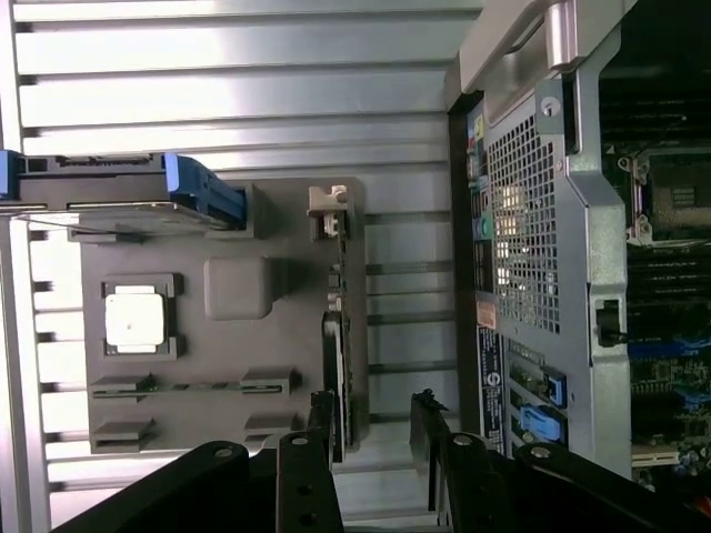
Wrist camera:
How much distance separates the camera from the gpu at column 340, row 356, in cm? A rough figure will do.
27 cm.
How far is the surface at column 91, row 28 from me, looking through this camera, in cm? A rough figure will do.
34 cm.
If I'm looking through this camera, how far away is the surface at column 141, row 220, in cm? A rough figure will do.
23 cm.
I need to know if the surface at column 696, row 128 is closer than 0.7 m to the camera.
Yes.
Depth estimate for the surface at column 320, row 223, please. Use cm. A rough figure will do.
30 cm.
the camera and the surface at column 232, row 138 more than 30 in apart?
No.
